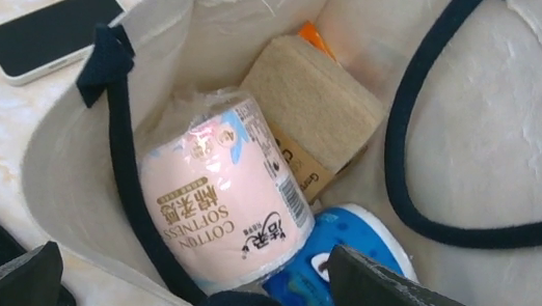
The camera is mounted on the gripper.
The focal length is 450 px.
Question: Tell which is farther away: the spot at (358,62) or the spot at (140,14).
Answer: spot at (358,62)

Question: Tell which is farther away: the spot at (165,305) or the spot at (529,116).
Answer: spot at (165,305)

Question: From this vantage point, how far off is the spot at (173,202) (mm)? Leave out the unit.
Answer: 279

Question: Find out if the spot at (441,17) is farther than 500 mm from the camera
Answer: No.

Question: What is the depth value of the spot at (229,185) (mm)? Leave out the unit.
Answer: 277

